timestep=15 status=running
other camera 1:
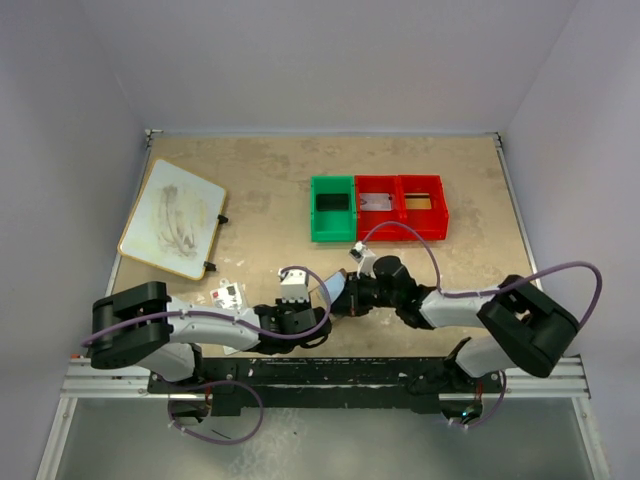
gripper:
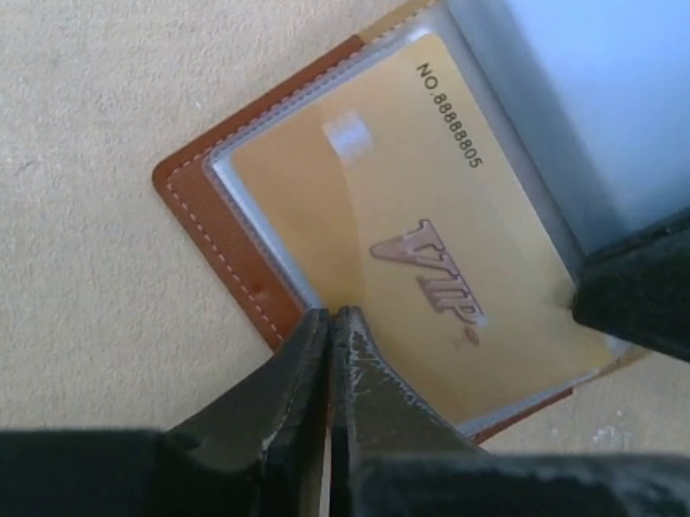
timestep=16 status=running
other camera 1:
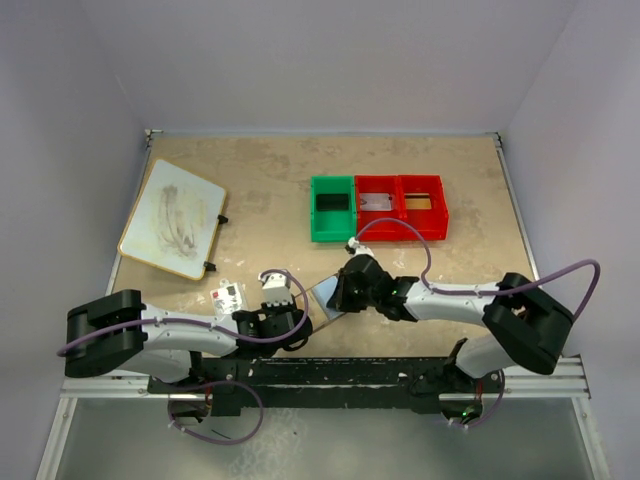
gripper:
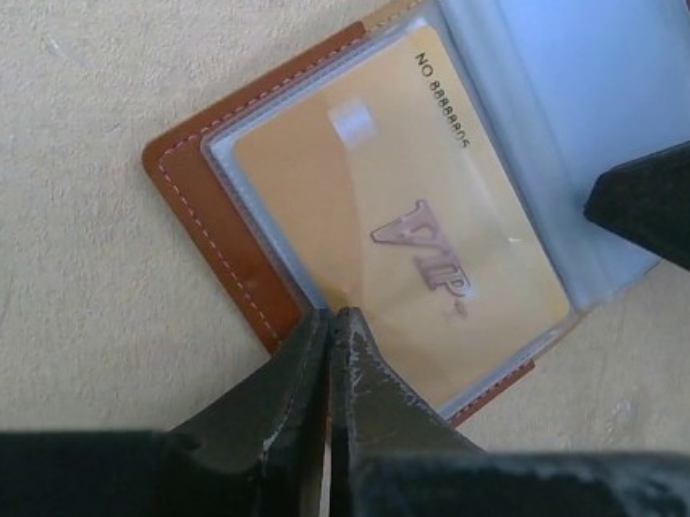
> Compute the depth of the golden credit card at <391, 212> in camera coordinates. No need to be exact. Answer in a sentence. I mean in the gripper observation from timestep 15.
The golden credit card at <391, 212> sits about 14 centimetres away.
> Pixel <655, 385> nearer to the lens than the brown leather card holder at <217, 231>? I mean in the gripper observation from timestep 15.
no
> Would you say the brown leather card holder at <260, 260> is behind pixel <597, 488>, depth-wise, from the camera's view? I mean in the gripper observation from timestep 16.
yes
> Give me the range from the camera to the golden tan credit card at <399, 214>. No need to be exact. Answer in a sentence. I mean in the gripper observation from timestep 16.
That's 15 centimetres.
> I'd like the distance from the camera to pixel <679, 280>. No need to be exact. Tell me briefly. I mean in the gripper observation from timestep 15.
Roughly 12 centimetres.
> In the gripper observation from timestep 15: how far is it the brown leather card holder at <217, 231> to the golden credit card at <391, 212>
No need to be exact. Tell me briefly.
About 4 centimetres apart.
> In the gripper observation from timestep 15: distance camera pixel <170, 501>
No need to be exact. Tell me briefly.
Close to 4 centimetres.
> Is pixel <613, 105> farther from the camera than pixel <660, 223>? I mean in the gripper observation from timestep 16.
yes
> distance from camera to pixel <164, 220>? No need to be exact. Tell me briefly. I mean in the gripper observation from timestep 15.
Estimated at 15 centimetres.
